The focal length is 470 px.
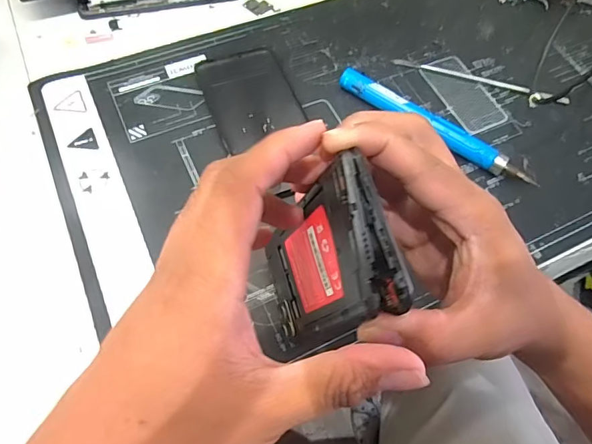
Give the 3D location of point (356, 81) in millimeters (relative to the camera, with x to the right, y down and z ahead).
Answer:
(55, -128, 421)

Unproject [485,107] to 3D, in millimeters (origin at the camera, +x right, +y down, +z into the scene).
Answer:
(181, -109, 437)

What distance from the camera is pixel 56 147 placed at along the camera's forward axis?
15.63 inches

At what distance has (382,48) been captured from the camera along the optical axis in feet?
1.526

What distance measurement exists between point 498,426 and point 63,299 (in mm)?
408

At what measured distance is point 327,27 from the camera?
1.560 feet

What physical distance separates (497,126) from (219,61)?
0.879 feet

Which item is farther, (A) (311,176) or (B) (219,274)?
(A) (311,176)

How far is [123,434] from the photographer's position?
0.164 meters

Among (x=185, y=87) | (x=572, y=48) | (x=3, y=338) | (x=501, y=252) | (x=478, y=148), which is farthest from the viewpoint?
(x=572, y=48)

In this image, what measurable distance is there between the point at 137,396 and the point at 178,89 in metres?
0.326

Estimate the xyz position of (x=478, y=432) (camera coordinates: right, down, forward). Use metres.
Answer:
(0.178, 0.204, 0.455)

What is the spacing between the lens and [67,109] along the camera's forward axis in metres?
0.415

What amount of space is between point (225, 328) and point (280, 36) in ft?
1.215

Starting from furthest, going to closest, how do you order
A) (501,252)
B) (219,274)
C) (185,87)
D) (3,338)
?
(185,87), (3,338), (501,252), (219,274)

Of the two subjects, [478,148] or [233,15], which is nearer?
[478,148]

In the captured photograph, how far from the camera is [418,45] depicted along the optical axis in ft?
1.532

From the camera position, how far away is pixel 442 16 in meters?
0.489

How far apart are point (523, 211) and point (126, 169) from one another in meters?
0.332

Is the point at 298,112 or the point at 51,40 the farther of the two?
the point at 51,40

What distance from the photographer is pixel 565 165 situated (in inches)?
15.97

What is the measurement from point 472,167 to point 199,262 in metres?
0.297

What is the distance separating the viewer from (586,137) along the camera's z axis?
1.376 feet
